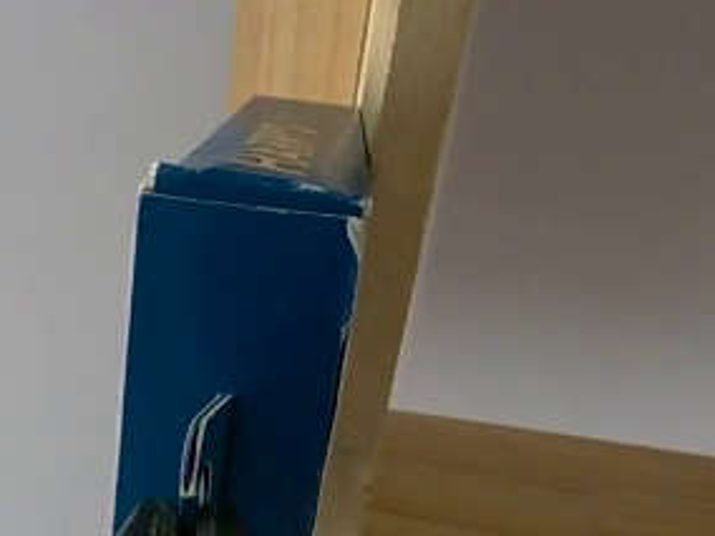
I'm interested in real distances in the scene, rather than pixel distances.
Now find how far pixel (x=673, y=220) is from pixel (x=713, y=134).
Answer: Close to 0.042 metres.
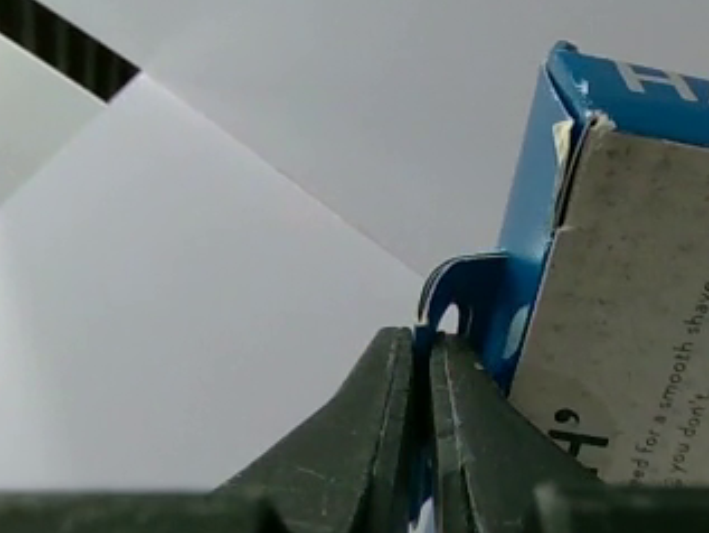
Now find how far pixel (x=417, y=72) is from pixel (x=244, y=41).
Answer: Close to 0.172 metres.
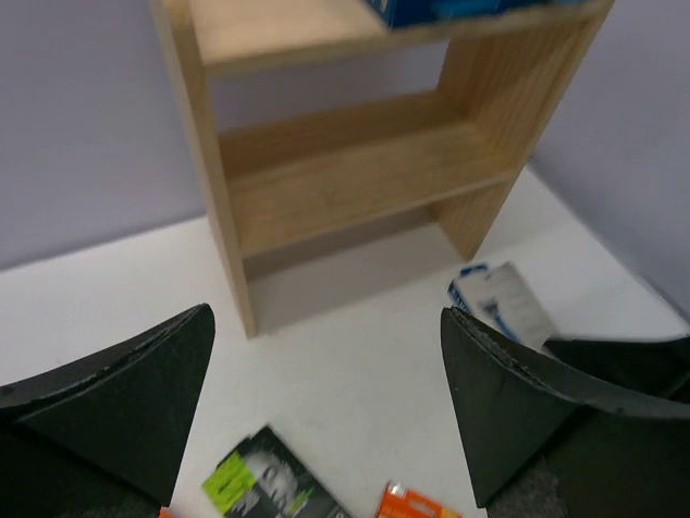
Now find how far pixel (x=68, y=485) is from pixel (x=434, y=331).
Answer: Close to 0.623 metres.
